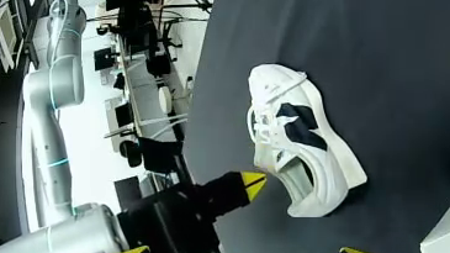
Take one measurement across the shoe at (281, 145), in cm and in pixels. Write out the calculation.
Real size ~ 13.1 cm
Edge pixels: (254, 161), (327, 120)
Size in the image = sqrt((327 - 254)**2 + (161 - 120)**2) = 84 px
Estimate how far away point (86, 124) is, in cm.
357.1
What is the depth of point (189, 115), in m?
1.03
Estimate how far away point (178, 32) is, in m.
3.23
